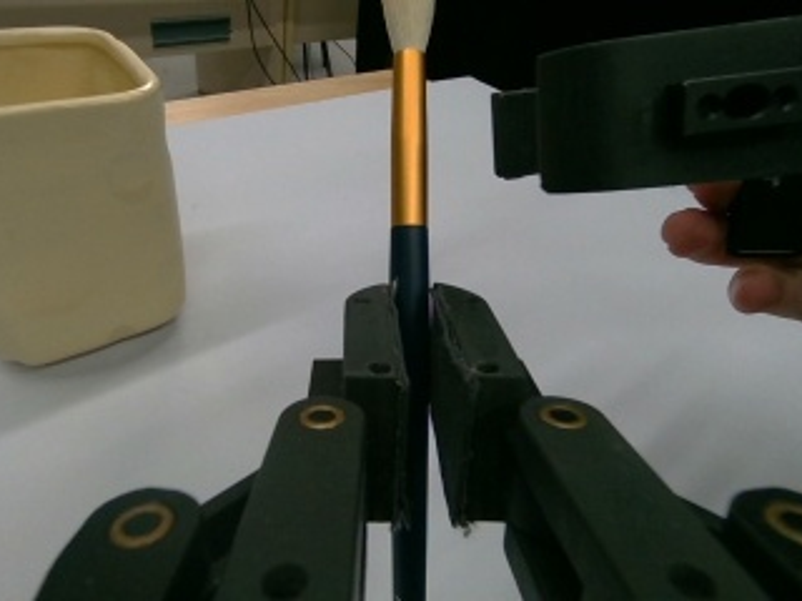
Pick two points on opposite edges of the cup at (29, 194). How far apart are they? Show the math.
True size ≈ 13.1 cm
Opposite edges: (5, 32), (54, 361)
Size in the image = sqrt((54 - 5)^2 + (361 - 32)^2) = 333 px
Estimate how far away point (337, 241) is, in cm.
31.7
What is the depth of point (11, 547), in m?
0.170
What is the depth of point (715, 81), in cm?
8.0
